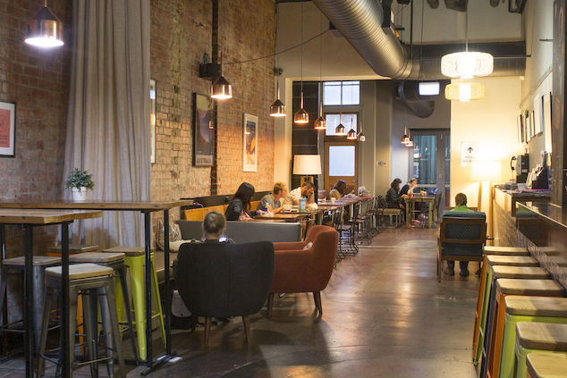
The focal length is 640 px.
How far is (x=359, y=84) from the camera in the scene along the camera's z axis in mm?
18020

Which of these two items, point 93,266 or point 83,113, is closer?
point 93,266

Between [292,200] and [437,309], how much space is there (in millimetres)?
4205

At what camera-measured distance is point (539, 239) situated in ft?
13.9

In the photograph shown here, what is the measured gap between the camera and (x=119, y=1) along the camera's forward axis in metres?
5.34

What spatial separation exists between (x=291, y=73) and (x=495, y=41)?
159 inches

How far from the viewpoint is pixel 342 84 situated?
18.3m

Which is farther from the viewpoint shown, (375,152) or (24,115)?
(375,152)

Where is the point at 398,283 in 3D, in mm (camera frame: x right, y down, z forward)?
(1379, 1143, 7711)

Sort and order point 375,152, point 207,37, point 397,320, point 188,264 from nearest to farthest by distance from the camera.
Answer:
point 188,264, point 397,320, point 207,37, point 375,152

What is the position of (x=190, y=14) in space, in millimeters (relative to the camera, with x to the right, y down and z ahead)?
(-1200, -2248, 8209)

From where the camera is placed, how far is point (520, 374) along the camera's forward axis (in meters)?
2.19

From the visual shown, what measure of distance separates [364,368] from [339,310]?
6.08 ft

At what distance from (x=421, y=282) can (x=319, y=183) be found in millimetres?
9299

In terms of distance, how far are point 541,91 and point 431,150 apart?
11.4m

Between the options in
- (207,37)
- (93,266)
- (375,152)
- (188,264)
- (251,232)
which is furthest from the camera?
(375,152)

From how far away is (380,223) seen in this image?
55.7 feet

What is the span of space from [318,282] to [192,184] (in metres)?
3.26

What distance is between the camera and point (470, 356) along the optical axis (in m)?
4.67

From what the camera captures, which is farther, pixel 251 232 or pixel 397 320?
pixel 251 232

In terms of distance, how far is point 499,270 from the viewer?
3.68 meters

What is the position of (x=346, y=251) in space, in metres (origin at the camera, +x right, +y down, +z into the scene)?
(1.04, 1.04, 10.58)

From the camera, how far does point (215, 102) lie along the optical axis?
9.24 m
